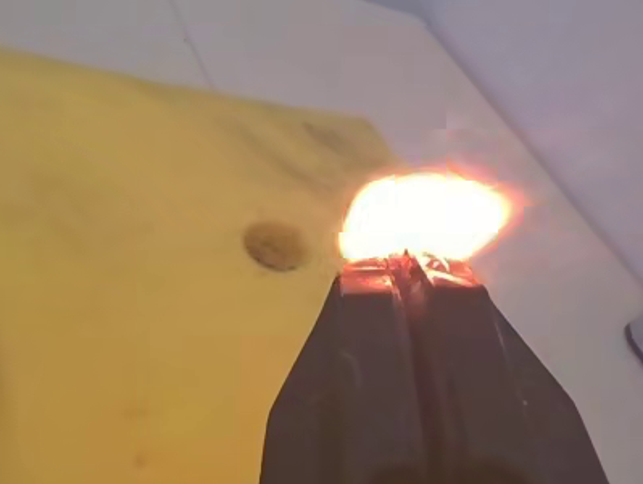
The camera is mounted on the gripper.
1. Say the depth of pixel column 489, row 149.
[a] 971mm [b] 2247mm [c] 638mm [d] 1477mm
c
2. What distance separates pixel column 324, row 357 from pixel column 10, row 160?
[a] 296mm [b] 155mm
a
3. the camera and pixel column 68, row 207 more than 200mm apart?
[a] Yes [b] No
a
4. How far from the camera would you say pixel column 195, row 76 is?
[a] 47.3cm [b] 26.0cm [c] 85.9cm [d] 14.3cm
a
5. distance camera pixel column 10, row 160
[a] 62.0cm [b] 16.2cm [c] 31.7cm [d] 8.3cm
c
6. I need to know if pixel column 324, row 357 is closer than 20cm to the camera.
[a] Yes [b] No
a
